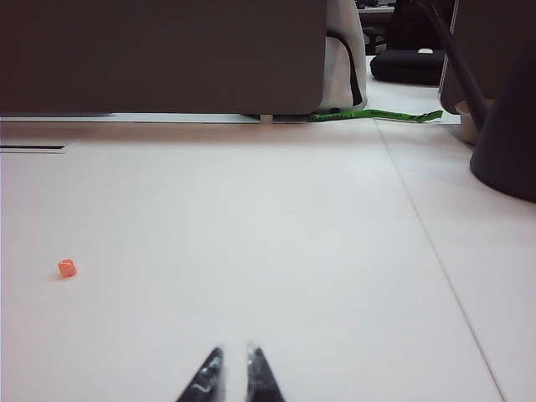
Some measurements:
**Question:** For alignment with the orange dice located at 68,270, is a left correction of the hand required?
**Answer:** Yes

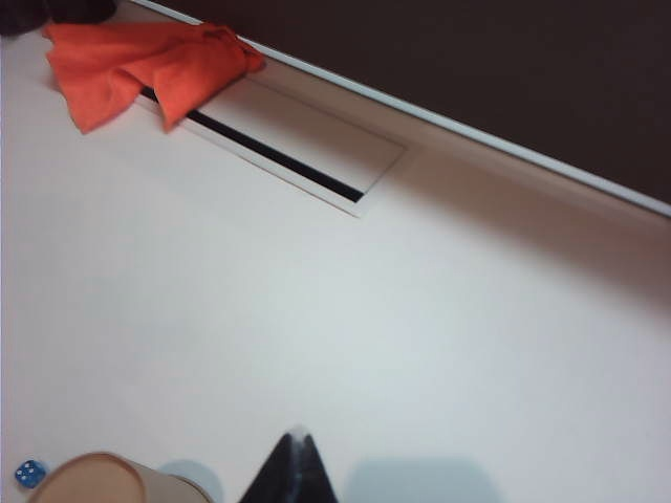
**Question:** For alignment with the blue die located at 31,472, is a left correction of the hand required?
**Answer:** Yes

